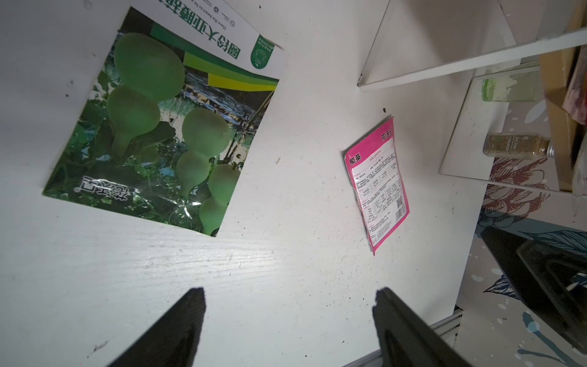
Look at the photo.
the pink packet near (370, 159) horizontal side vs hand:
right
